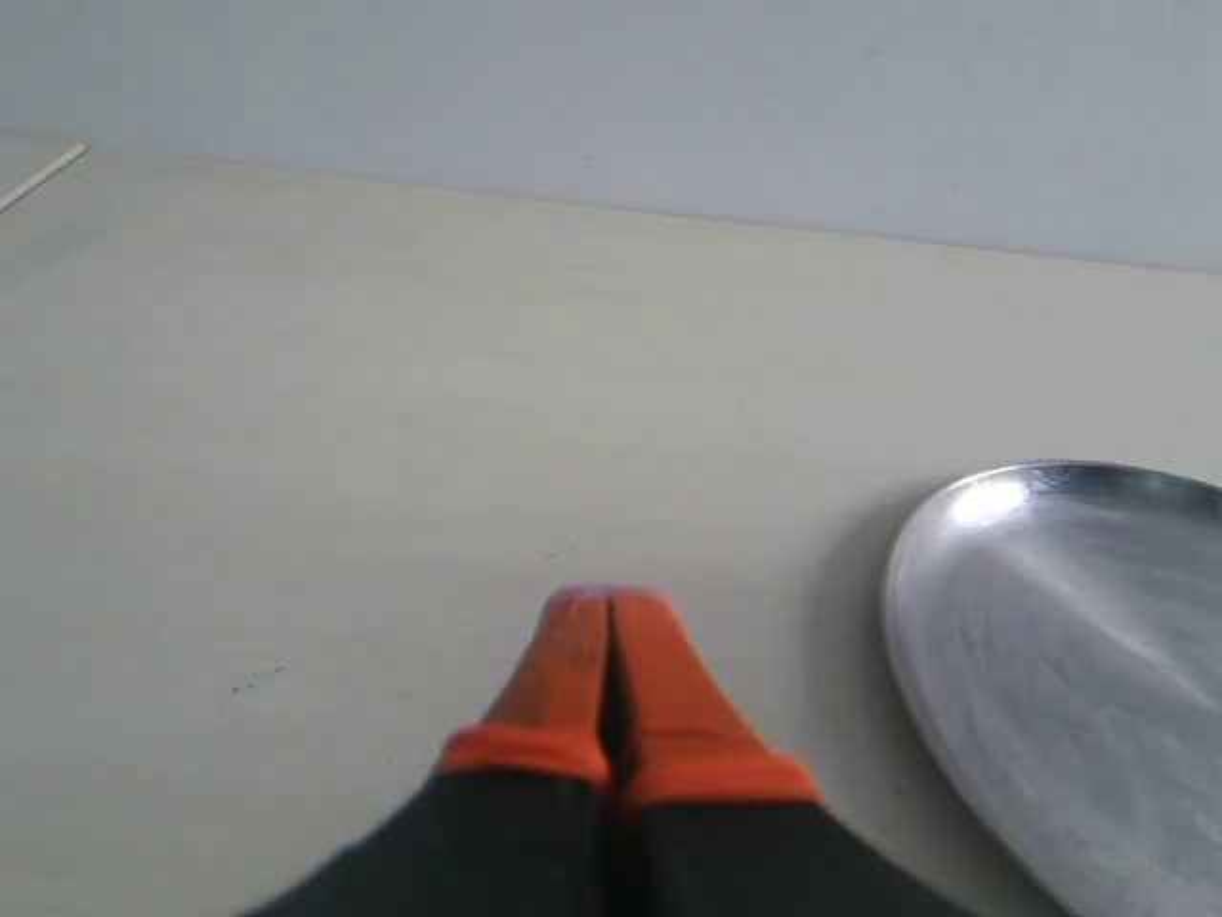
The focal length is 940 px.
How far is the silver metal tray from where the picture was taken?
36.8 centimeters

